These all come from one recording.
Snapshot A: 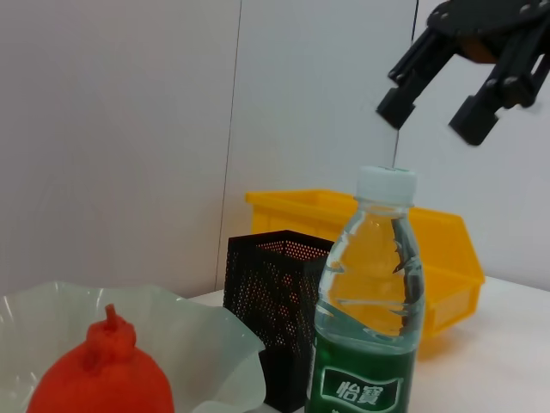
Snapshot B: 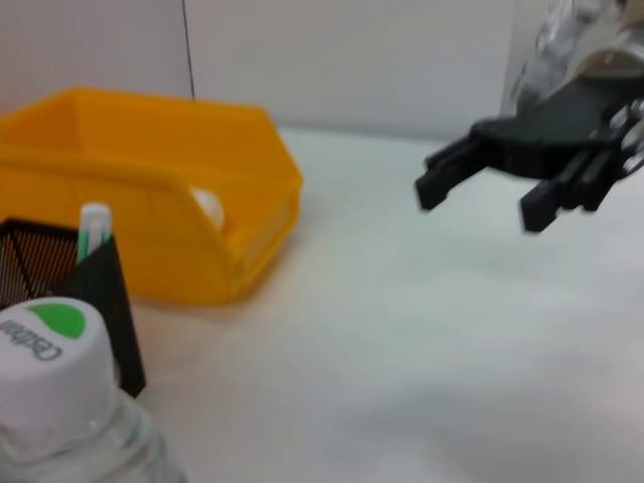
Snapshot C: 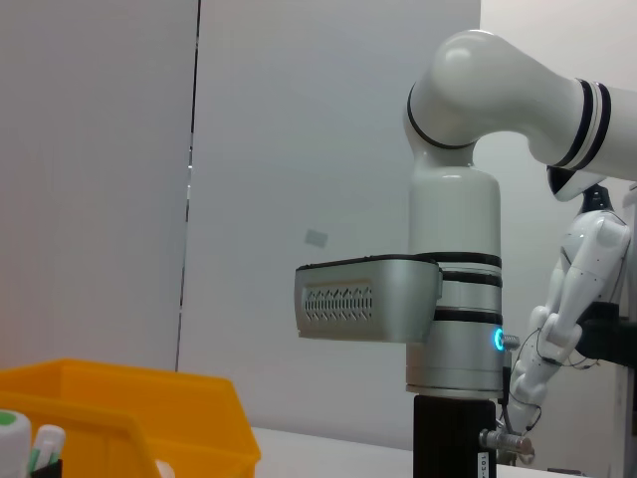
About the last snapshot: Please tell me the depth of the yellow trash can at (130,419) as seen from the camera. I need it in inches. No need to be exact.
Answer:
16
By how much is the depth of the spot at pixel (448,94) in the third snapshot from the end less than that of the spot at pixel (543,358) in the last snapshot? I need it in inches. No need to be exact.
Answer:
37
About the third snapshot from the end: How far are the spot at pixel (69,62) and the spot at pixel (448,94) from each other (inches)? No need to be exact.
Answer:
24
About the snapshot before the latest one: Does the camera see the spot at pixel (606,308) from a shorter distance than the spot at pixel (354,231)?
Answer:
yes
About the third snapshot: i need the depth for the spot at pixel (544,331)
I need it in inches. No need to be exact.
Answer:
70
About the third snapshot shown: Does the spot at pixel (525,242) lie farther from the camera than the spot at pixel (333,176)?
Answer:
yes
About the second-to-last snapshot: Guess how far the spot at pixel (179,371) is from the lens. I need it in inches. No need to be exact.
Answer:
16
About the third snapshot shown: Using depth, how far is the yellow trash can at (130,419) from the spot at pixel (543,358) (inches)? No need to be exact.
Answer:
63
